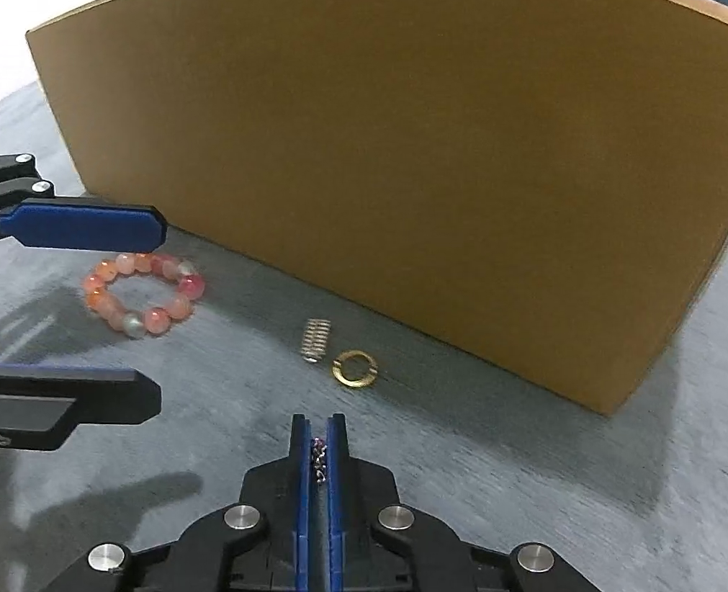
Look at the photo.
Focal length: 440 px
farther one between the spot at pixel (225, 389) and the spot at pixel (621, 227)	spot at pixel (225, 389)
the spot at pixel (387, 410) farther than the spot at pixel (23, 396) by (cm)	5.1
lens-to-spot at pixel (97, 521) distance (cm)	9.7
